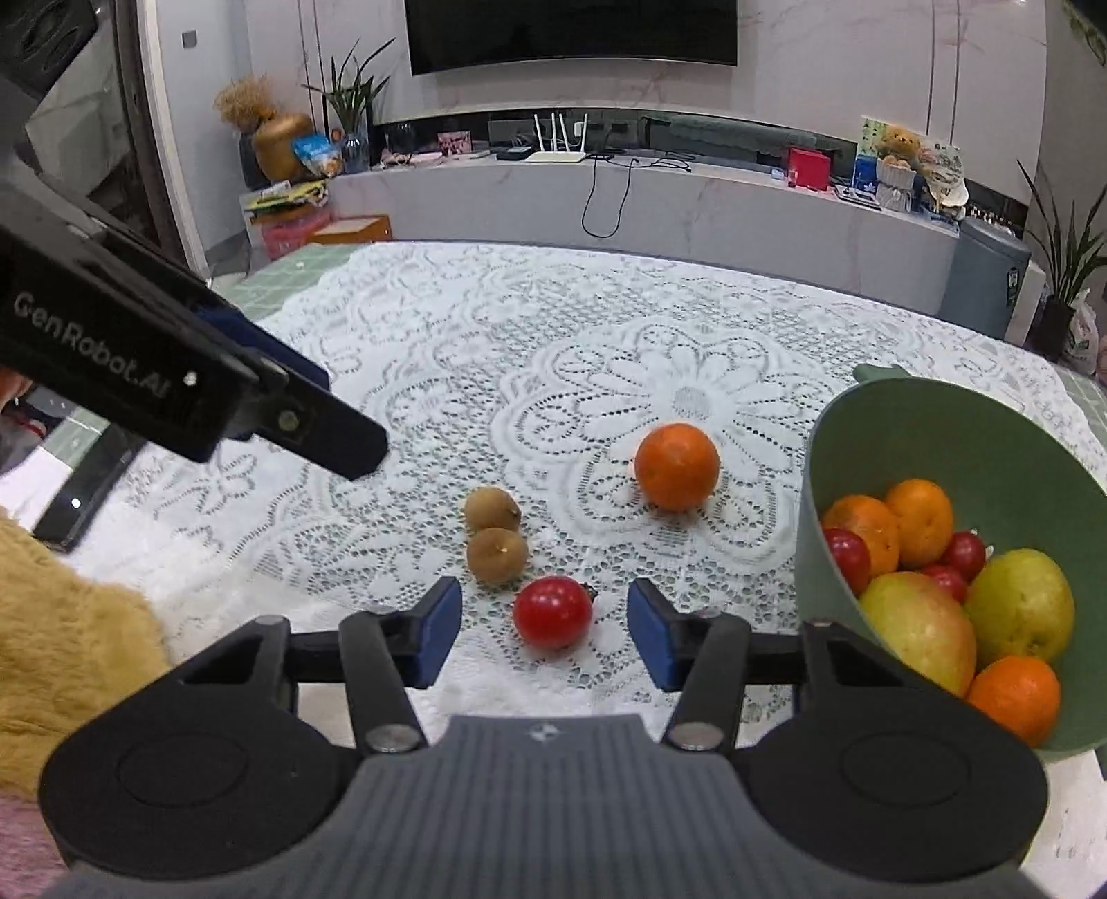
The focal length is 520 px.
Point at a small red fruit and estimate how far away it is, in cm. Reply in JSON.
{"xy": [553, 613], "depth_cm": 19.9}
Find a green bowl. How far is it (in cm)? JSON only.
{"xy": [969, 442], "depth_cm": 20.9}
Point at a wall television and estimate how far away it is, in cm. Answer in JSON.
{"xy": [568, 30], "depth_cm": 129.9}
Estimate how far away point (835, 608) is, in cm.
13.9
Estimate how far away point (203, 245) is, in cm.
210.8
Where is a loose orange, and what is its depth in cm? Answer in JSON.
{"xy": [676, 467], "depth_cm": 24.4}
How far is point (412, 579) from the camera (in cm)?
24.2
